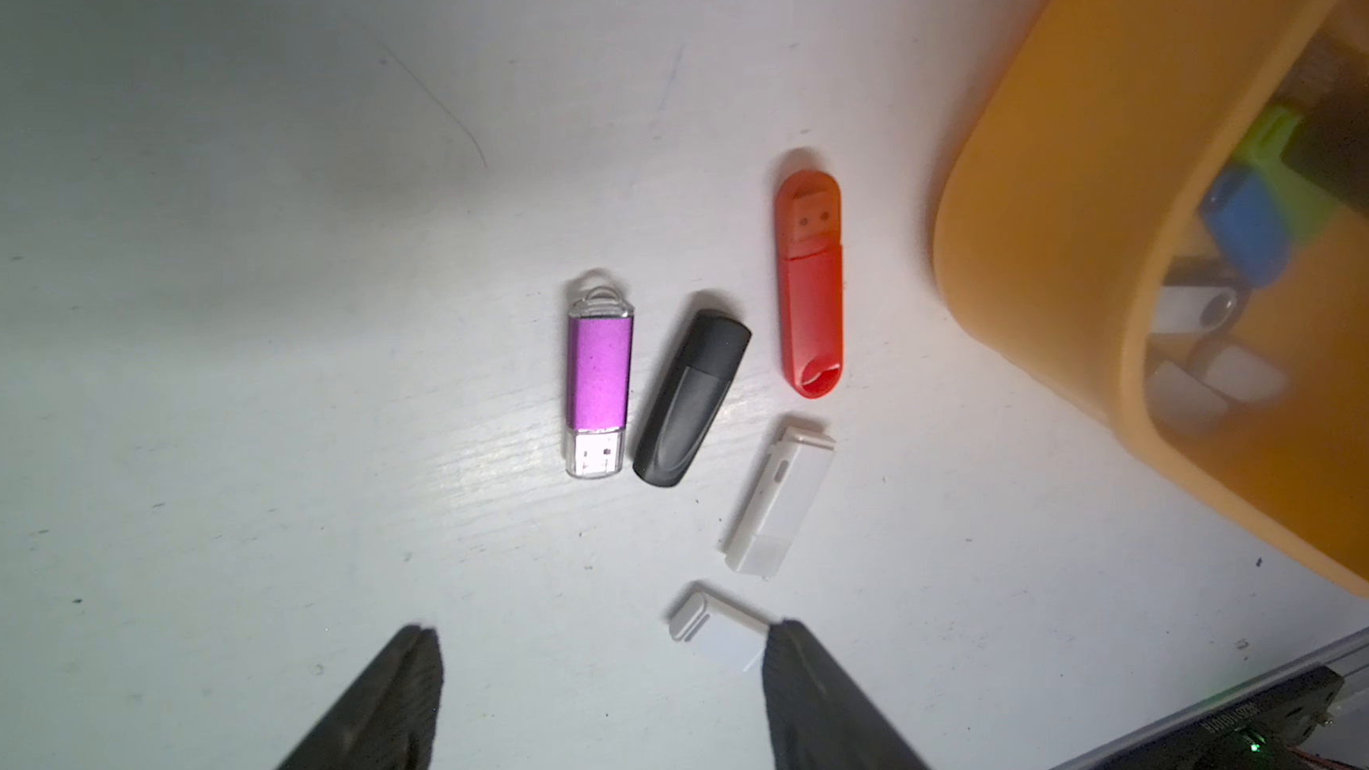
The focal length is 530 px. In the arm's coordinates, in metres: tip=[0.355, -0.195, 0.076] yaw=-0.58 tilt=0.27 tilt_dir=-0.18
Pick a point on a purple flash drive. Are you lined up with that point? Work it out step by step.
Purple flash drive: pixel (598, 371)
Going straight down, the gripper lands at: (552, 446)
Error right in the picture ≈ 0.012 m
Error up in the picture ≈ 0.024 m
Picture right, in the arm's axes = (cos(yaw), sin(yaw)) = (cos(-0.58), sin(-0.58)) = (0.836, -0.548)
Picture up, in the arm's axes = (-sin(yaw), cos(yaw)) = (0.548, 0.836)
Move = error right × picture right + error up × picture up = 0.012 × (0.836, -0.548) + 0.024 × (0.548, 0.836) = (0.023, 0.013) m
Target = tip + move = (0.355, -0.195) + (0.023, 0.013) = (0.378, -0.182) m
Length of the move = √(0.023² + 0.013²) = 0.026 m
Lined up (within 0.02 m)? 0.026 ≥ 0.02, so no
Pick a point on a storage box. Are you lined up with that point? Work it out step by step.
Storage box: pixel (1049, 208)
Going straight down, the gripper lands at: (552, 446)
Error right in the picture ≈ 0.112 m
Error up in the picture ≈ 0.065 m
Picture right, in the arm's axes = (cos(yaw), sin(yaw)) = (cos(-0.58), sin(-0.58)) = (0.836, -0.548)
Picture up, in the arm's axes = (-sin(yaw), cos(yaw)) = (0.548, 0.836)
Move = error right × picture right + error up × picture up = 0.112 × (0.836, -0.548) + 0.065 × (0.548, 0.836) = (0.129, -0.007) m
Target = tip + move = (0.355, -0.195) + (0.129, -0.007) = (0.484, -0.202) m
Length of the move = √(0.129² + (-0.007)²) = 0.129 m
Lined up (within 0.02 m)? 0.129 ≥ 0.02, so no
